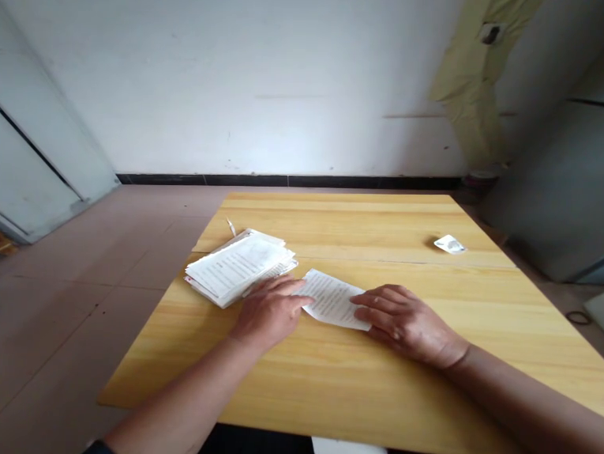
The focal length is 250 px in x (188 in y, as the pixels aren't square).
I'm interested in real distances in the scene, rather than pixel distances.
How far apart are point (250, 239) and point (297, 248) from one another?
9.8 centimetres

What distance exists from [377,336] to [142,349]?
317mm

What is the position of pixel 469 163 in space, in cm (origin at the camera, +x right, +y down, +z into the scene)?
(94.4, -48.4, 150.9)

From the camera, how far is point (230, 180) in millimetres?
1713

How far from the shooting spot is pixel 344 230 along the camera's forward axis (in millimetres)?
557

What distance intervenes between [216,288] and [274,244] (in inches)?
5.86

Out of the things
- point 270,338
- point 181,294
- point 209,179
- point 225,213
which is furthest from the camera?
point 209,179

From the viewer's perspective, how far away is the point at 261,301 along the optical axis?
334 millimetres

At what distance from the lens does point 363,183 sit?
1777 mm

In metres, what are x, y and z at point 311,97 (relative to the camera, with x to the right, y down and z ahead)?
(0.051, -0.988, 1.385)

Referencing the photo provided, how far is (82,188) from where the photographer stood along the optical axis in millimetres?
1469

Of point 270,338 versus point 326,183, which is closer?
point 270,338

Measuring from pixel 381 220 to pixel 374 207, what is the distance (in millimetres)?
68

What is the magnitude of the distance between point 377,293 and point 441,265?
0.193 m

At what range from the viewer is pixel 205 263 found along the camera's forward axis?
1.422ft

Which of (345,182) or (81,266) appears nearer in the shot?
(81,266)

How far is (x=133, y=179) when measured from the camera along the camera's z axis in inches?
69.17

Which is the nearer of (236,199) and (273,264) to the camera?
(273,264)

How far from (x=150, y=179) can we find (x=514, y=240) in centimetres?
219.7

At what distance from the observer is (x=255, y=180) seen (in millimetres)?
1733

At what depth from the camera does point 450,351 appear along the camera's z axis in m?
0.308

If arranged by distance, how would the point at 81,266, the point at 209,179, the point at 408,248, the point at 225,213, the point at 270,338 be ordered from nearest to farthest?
the point at 270,338
the point at 408,248
the point at 225,213
the point at 81,266
the point at 209,179

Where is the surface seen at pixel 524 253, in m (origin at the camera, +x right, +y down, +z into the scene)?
(0.924, 0.143, 1.167)
